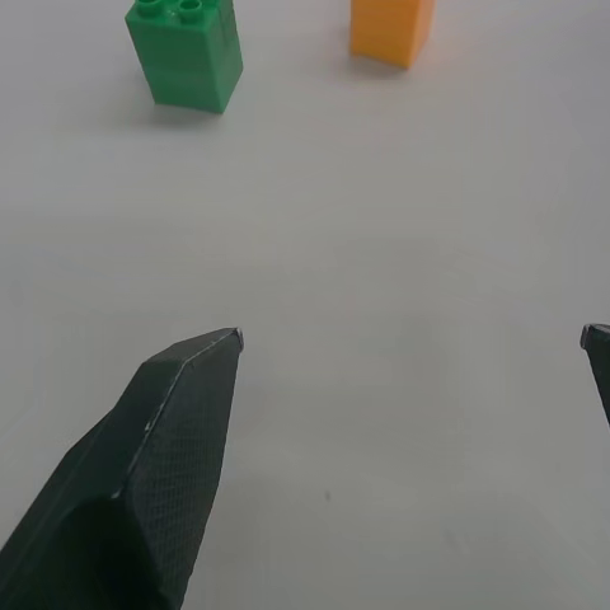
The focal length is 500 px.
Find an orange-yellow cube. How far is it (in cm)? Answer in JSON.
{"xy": [389, 29], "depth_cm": 20.9}
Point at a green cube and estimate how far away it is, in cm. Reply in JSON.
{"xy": [184, 50], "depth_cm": 18.6}
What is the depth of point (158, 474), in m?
0.06
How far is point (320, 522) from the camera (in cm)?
11.7
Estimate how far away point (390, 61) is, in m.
0.22
